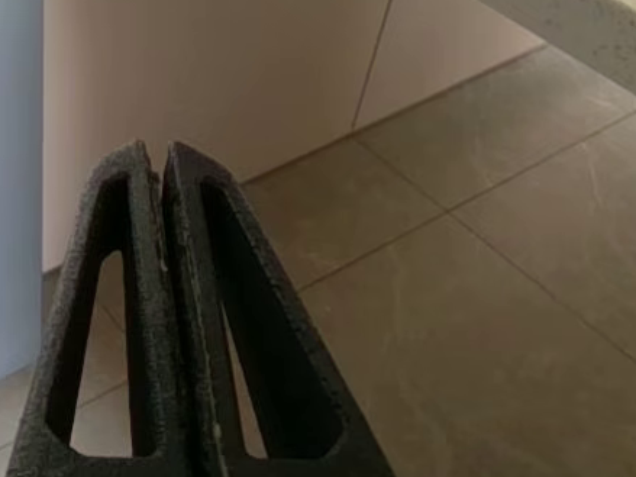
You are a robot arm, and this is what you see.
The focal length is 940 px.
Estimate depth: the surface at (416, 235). 1.59 m
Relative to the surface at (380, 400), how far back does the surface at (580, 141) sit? 0.47 m
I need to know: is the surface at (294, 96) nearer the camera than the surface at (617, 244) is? yes
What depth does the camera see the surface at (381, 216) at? 1.60 m
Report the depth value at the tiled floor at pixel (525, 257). 1.60 m
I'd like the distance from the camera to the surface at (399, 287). 1.51 m
